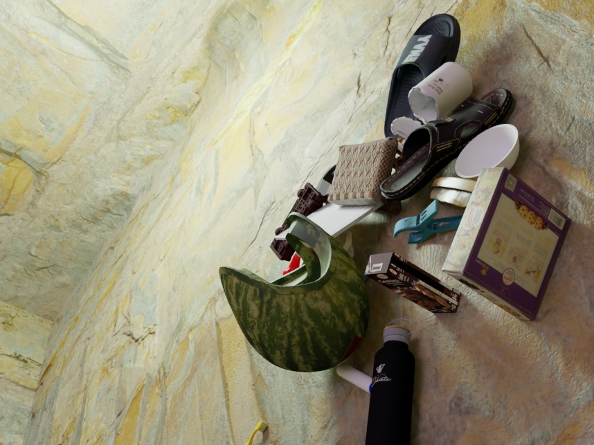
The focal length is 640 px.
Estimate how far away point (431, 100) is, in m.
1.092
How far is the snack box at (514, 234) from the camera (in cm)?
80.1
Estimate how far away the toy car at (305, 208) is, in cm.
138.3
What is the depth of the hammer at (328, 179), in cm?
130.5
